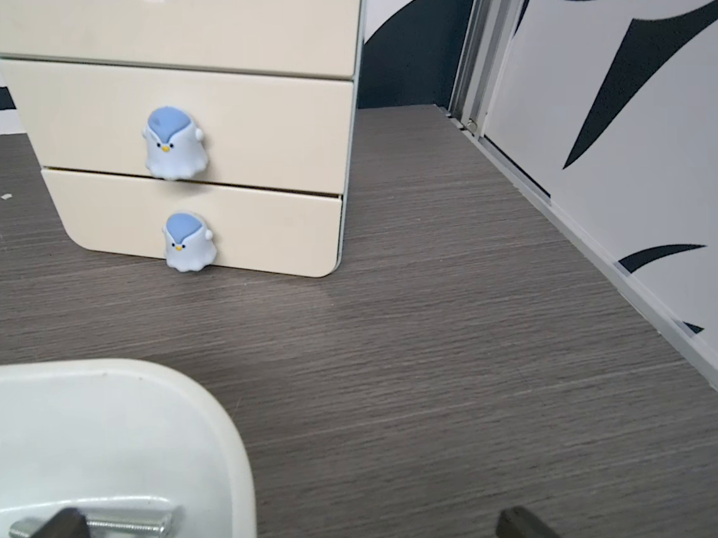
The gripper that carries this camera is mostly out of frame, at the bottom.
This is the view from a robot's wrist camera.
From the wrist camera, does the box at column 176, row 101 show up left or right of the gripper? Left.
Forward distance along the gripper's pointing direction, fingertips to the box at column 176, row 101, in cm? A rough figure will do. 15 centimetres.
